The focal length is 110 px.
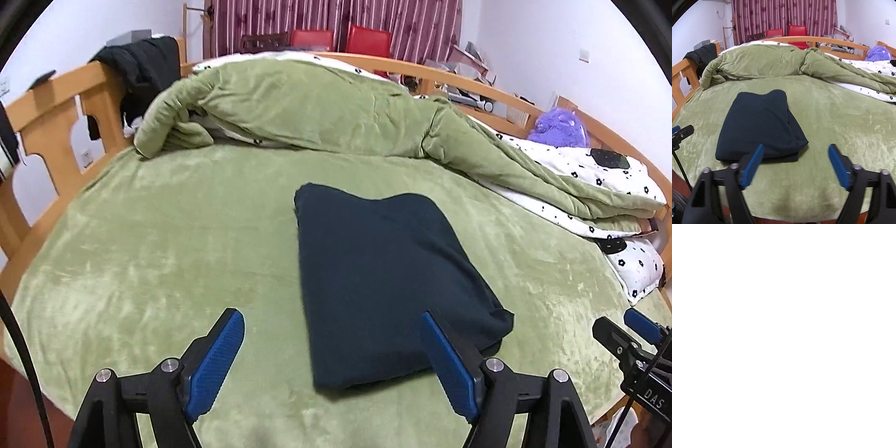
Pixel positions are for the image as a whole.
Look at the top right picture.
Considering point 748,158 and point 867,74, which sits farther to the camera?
point 867,74

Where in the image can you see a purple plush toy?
(878, 53)

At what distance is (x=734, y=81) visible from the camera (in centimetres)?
77.6

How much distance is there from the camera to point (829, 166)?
24.5cm

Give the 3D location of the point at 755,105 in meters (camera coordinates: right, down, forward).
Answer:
(-0.109, -0.023, 0.400)

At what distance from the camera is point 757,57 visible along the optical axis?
730mm

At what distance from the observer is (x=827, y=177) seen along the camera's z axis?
8.83 inches

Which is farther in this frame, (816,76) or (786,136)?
(816,76)

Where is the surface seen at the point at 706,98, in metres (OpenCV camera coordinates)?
(-0.595, -0.109, 0.645)

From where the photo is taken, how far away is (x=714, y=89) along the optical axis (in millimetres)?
737

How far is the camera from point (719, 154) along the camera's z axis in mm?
255

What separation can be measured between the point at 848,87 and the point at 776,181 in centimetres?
59.2

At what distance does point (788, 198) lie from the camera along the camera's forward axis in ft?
0.650

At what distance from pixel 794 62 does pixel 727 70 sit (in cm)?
52.3

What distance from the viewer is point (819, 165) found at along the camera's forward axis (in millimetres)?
252

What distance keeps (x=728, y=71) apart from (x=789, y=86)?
520mm

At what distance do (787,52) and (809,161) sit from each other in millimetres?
782

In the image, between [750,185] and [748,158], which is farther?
[750,185]
